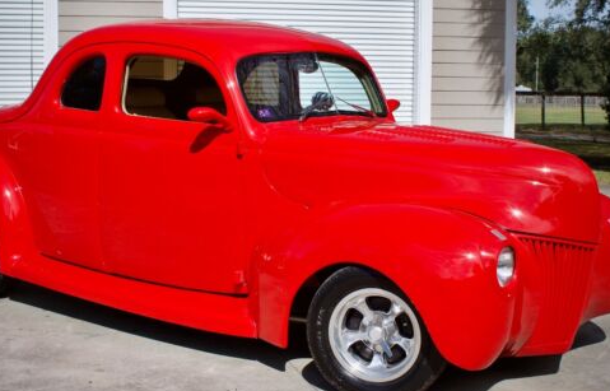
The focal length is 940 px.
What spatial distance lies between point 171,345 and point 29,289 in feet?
5.84

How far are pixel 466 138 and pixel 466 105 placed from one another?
8.66 meters

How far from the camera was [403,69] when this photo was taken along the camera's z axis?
1345cm

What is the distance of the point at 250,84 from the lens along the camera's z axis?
17.2 ft

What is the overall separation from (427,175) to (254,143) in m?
0.97

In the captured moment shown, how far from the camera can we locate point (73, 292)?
220 inches

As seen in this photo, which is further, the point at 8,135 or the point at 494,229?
the point at 8,135

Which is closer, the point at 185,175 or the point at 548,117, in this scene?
the point at 185,175

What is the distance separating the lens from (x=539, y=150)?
4817 millimetres

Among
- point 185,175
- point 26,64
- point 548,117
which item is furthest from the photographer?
point 548,117

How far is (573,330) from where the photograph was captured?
15.2ft

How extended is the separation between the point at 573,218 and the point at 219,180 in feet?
6.01

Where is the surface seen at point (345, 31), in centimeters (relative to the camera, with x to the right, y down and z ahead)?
(57, -230, 1321)

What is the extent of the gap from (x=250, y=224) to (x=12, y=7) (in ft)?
28.9

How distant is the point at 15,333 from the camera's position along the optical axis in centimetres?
555

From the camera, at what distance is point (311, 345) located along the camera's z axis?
182 inches

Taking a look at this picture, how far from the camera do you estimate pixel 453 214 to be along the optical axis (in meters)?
4.38

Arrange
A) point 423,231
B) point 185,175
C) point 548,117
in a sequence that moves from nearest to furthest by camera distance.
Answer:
point 423,231 < point 185,175 < point 548,117

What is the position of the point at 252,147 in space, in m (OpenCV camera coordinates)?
(-0.28, -0.26, 5.00)

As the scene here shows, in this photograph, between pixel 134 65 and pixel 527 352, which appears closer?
pixel 527 352

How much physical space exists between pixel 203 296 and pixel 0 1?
8.79 m

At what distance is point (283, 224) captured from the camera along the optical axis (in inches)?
193

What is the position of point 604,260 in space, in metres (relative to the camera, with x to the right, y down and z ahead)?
(1.55, 0.34, 4.94)
